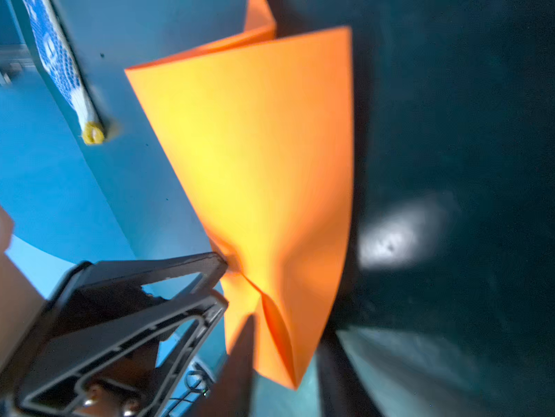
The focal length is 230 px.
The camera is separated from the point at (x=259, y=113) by 6.2cm.
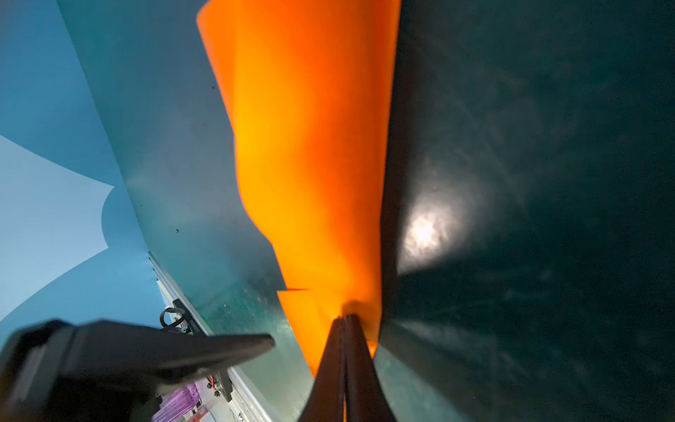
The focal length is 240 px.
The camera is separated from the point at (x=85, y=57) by 36.7cm.
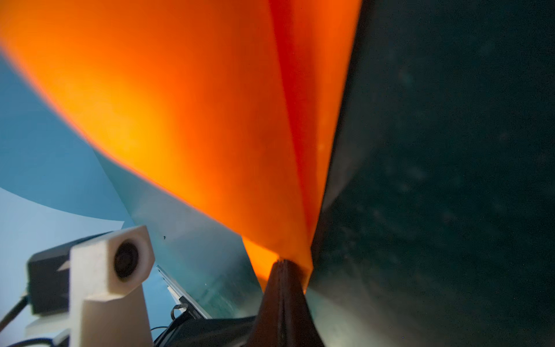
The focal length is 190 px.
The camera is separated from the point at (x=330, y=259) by 7.7cm.
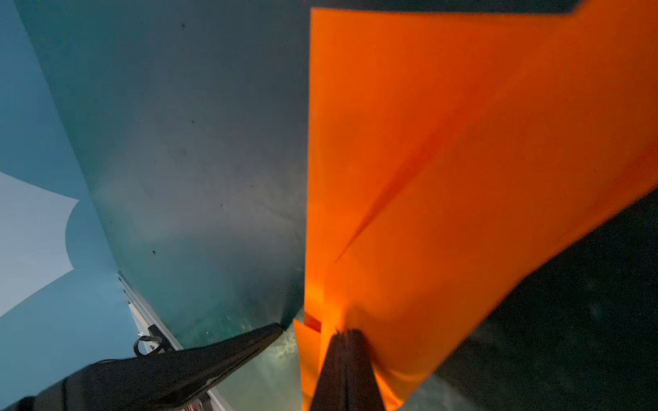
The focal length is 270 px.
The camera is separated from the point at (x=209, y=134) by 13.7cm.
